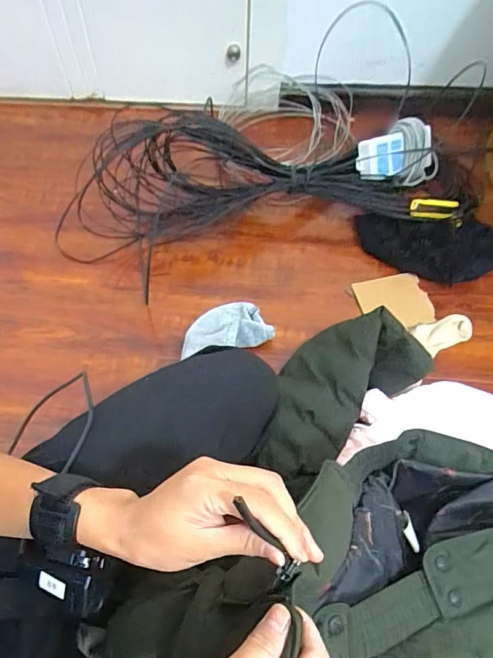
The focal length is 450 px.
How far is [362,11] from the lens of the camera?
3.080 feet

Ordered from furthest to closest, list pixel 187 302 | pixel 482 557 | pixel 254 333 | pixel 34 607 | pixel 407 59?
1. pixel 407 59
2. pixel 187 302
3. pixel 254 333
4. pixel 482 557
5. pixel 34 607

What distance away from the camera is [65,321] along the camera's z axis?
2.789 ft

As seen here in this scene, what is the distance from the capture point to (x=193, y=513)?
0.251 m

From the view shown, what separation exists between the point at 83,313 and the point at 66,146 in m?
0.560

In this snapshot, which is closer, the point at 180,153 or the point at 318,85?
the point at 180,153

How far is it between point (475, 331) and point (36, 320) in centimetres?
83.0

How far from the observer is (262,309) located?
0.877 metres

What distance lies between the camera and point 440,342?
83.4 cm

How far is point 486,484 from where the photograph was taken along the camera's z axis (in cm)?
50.7

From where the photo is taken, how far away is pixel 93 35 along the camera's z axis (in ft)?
3.655

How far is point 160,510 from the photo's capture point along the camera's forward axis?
258 millimetres

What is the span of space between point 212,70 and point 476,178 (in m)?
0.627

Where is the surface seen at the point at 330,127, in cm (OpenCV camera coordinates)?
(19.4, -46.5, 116.2)

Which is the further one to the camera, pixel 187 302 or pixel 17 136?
pixel 17 136

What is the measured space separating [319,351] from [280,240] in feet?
1.054

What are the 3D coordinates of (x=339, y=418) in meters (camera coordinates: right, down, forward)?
(0.137, 0.138, 0.668)

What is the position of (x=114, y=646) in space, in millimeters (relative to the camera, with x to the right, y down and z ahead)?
(-125, 301, 376)

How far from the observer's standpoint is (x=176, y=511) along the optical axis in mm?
251

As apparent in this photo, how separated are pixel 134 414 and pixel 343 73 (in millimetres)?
991

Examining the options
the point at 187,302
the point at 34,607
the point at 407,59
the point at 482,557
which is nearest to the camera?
the point at 34,607

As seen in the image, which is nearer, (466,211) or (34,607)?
(34,607)

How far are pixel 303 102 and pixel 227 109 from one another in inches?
7.50
